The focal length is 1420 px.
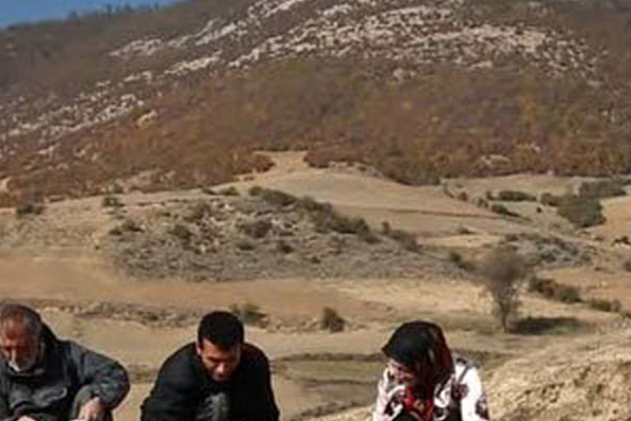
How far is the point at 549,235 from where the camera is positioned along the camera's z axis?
69874mm

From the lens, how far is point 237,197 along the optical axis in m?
67.9

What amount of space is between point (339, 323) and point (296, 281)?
875cm

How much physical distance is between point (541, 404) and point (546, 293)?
32940mm

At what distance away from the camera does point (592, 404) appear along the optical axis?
22.0 metres

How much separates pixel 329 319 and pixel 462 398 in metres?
39.7

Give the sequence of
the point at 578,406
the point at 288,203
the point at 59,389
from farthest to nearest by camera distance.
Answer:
the point at 288,203, the point at 578,406, the point at 59,389

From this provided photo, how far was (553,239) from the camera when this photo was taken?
67.7 meters

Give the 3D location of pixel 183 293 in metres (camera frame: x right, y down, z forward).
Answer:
(-5.05, 3.17, 54.28)

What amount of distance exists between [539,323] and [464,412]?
1593 inches

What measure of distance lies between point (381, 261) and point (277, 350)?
61.9 ft

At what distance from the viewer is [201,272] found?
57.4m

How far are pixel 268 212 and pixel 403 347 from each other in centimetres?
5722

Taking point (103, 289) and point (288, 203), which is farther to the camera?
point (288, 203)

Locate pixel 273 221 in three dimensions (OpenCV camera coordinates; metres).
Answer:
(-1.90, 0.50, 63.99)

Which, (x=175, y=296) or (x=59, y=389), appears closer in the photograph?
(x=59, y=389)

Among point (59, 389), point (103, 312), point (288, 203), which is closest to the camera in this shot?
point (59, 389)

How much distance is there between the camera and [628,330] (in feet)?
83.8

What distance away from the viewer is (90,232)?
61.2 metres

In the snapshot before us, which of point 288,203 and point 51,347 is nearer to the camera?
point 51,347

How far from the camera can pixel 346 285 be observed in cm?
5619

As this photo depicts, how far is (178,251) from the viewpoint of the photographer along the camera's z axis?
59.7 metres

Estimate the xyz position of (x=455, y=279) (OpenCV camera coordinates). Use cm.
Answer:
(560, 278, 5706)
